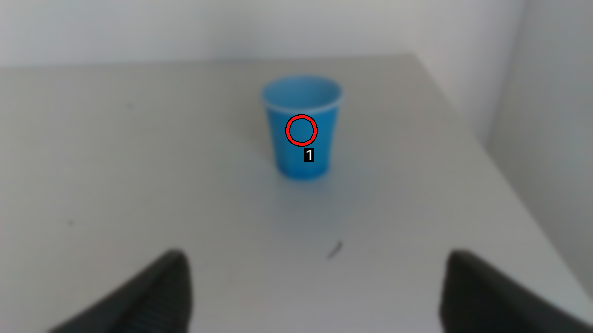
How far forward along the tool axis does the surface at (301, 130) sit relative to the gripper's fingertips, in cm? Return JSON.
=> {"value_cm": 22.8}
